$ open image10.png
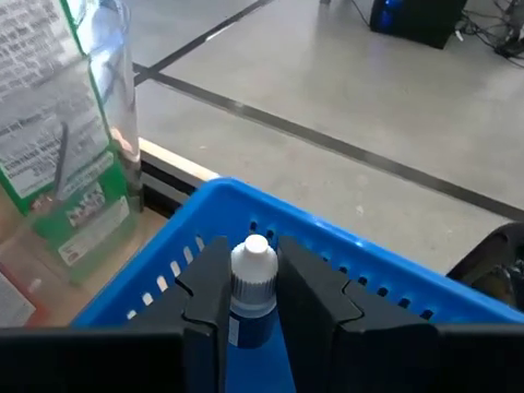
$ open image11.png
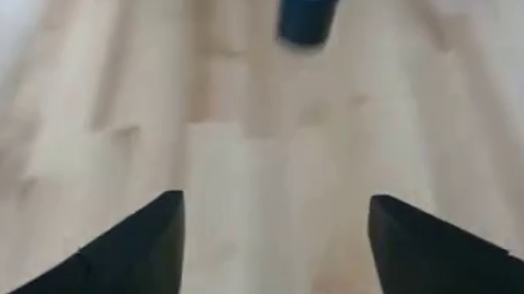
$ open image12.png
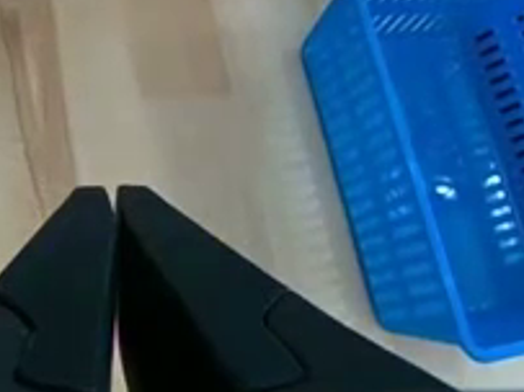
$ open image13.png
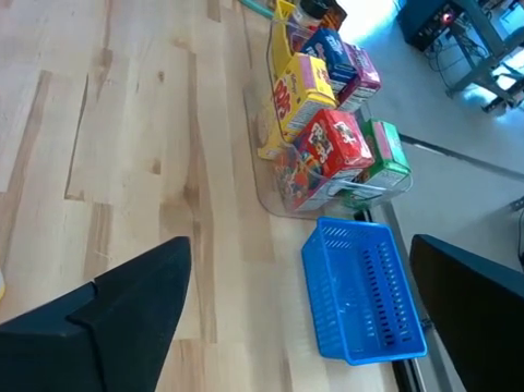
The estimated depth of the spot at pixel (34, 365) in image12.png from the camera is six centimetres.
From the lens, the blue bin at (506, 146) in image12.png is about forty-one centimetres away.
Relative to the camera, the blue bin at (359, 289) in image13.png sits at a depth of forty-four centimetres.
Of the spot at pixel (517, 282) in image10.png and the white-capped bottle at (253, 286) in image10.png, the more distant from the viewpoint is the spot at pixel (517, 282) in image10.png.
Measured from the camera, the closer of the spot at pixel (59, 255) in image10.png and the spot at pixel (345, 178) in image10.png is the spot at pixel (59, 255) in image10.png.
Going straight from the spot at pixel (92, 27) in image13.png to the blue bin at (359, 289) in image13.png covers forty-seven centimetres.
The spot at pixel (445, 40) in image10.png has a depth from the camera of two hundred eighteen centimetres.
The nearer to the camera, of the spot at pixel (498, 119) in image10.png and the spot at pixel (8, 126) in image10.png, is the spot at pixel (8, 126) in image10.png.
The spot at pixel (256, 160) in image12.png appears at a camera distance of thirty-six centimetres.
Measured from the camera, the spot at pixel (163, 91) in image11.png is forty-two centimetres away.
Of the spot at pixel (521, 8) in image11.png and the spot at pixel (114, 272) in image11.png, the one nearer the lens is the spot at pixel (114, 272) in image11.png.
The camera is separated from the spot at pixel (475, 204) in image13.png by two hundred forty-two centimetres.
